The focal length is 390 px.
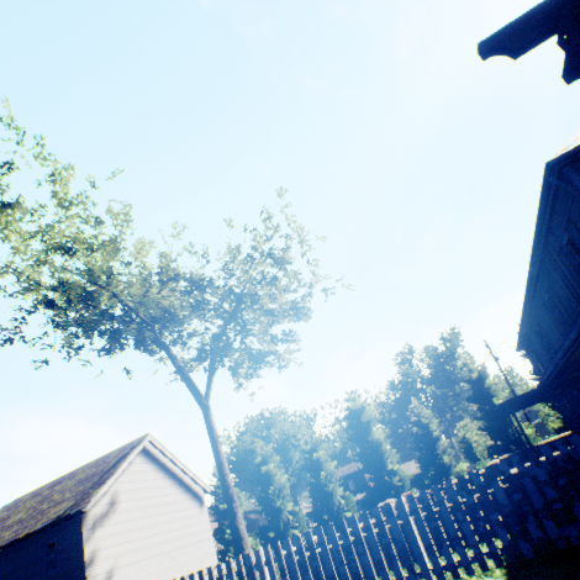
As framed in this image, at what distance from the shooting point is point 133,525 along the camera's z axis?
23834mm

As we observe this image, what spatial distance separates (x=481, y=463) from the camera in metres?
44.2

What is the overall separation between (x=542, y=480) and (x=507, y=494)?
10.3 ft

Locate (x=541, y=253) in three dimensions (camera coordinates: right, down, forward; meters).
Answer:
(8.71, -1.19, 13.07)

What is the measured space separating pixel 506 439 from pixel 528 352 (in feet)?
32.5

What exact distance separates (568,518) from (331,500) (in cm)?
3350

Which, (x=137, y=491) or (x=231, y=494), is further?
(x=137, y=491)

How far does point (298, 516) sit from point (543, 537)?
3629 centimetres

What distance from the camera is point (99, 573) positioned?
20.7m

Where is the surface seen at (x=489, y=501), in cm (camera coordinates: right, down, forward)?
(284, 303, 508)

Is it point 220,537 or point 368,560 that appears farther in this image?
point 220,537

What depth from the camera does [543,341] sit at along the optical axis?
62.9 feet

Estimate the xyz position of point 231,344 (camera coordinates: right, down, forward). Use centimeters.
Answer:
(-305, 312, 2149)

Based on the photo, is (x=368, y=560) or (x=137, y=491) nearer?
(x=368, y=560)

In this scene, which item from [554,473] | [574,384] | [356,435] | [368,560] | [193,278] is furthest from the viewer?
[356,435]

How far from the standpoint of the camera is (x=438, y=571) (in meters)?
5.05

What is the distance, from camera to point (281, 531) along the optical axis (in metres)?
34.6

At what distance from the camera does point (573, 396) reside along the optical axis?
1798cm

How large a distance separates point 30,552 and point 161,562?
718 centimetres

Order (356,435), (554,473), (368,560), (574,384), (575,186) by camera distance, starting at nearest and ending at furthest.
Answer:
(554,473), (368,560), (575,186), (574,384), (356,435)

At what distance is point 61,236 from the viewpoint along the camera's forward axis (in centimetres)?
2123

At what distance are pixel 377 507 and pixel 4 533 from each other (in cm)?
3015

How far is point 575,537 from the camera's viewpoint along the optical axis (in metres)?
4.48
